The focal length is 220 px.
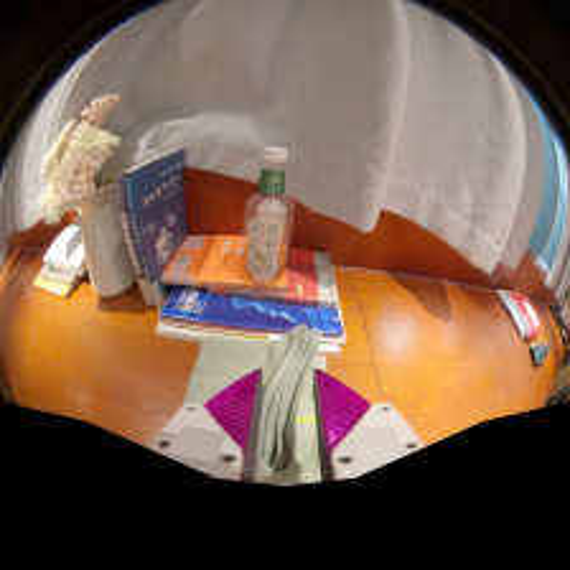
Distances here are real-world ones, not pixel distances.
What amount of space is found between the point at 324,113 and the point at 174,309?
1.225 feet

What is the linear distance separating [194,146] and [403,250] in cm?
50.0

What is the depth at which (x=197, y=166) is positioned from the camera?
34.5 centimetres

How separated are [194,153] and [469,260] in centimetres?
53.7

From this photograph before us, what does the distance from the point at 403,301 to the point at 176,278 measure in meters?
0.450

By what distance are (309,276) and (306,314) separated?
80mm

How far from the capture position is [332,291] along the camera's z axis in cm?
37.8

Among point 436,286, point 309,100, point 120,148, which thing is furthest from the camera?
point 436,286

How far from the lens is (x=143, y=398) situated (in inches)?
8.94

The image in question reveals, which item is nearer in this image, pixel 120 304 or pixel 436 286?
pixel 120 304

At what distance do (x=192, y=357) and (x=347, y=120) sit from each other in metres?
0.390

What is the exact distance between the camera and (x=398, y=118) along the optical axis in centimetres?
18.3

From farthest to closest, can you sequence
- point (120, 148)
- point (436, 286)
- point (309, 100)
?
point (436, 286)
point (120, 148)
point (309, 100)

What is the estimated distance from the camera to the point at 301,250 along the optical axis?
463 mm

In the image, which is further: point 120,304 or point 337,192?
point 120,304

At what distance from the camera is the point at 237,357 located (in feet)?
0.965

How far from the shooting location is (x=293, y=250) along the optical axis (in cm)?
45.9

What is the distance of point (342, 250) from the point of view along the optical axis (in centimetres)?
48.1

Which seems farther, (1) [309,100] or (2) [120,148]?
(2) [120,148]

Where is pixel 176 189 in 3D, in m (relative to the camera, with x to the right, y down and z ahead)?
(-0.195, -0.171, 0.340)

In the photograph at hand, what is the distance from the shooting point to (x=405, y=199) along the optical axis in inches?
14.55

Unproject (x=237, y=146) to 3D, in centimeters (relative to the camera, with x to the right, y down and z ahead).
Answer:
(-8.2, -23.8, 32.4)

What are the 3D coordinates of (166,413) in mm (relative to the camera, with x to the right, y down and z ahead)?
(-154, 168, 221)
